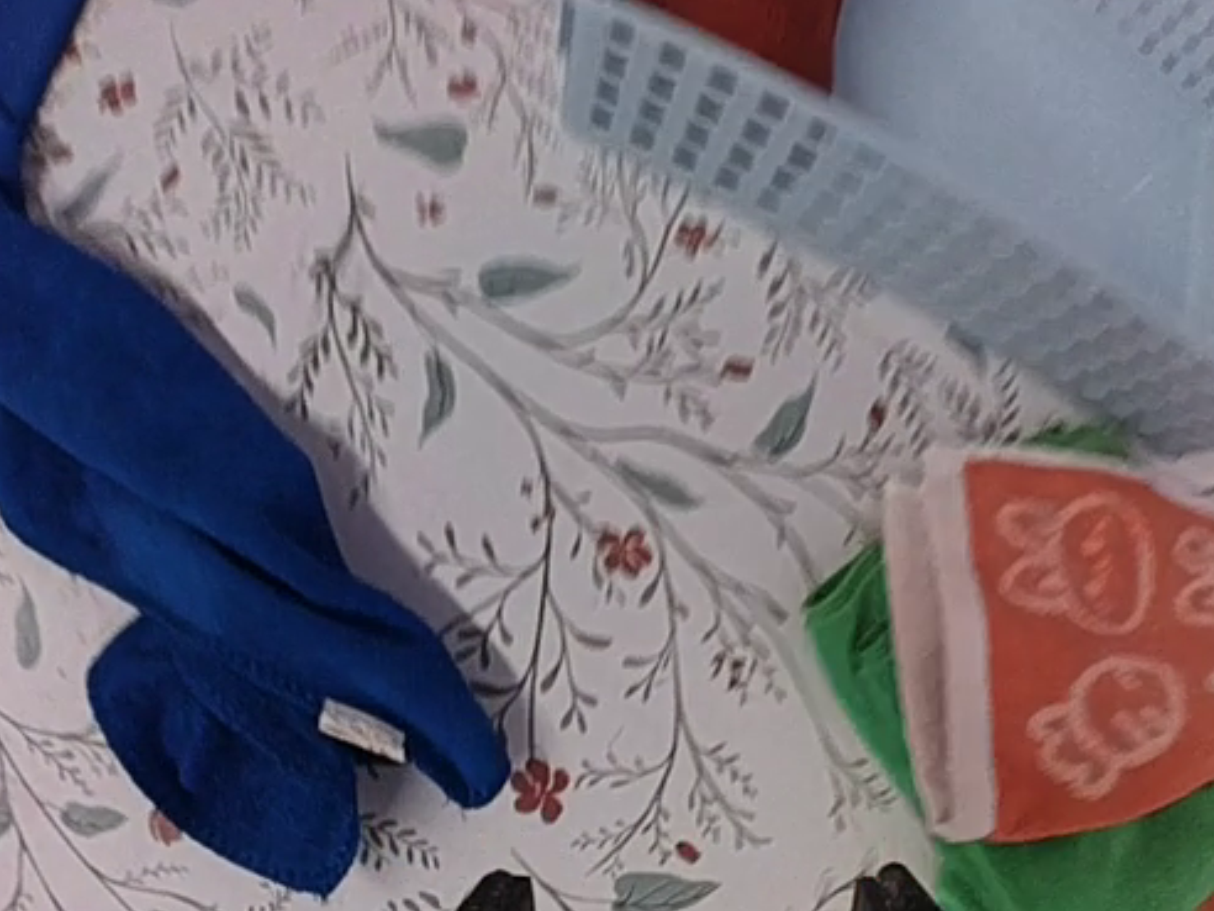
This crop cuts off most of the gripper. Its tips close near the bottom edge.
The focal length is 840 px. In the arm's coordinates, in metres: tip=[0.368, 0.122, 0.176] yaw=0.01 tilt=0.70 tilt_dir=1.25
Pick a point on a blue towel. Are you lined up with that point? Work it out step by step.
Blue towel: at (132, 462)
Going straight down, the gripper lands at: (558, 763)
Error right in the image ≈ -0.119 m
Error up in the image ≈ 0.078 m
Image right, in the arm's axes = (cos(yaw), sin(yaw)) = (cos(0.01), sin(0.01)) = (1.000, 0.010)
Image up, in the arm's axes = (-sin(yaw), cos(yaw)) = (-0.010, 1.000)
Move = error right × image right + error up × image up = -0.119 × (1.000, 0.010) + 0.078 × (-0.010, 1.000) = (-0.120, 0.077) m
New position = tip + move = (0.368, 0.122) + (-0.120, 0.077) = (0.248, 0.199) m
Length of the move = √((-0.120)² + 0.077²) = 0.143 m
Lined up (within 0.02 m)? 0.143 ≥ 0.02, so no
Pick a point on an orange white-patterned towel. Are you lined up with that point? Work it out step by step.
Orange white-patterned towel: at (1119, 672)
Going straight down, the gripper lands at: (558, 763)
Error right in the image ≈ 0.164 m
Error up in the image ≈ 0.018 m
Image right, in the arm's axes = (cos(yaw), sin(yaw)) = (cos(0.01), sin(0.01)) = (1.000, 0.010)
Image up, in the arm's axes = (-sin(yaw), cos(yaw)) = (-0.010, 1.000)
Move = error right × image right + error up × image up = 0.164 × (1.000, 0.010) + 0.018 × (-0.010, 1.000) = (0.164, 0.020) m
New position = tip + move = (0.368, 0.122) + (0.164, 0.020) = (0.532, 0.142) m
Length of the move = √(0.164² + 0.020²) = 0.165 m
Lined up (within 0.02 m)? 0.165 ≥ 0.02, so no
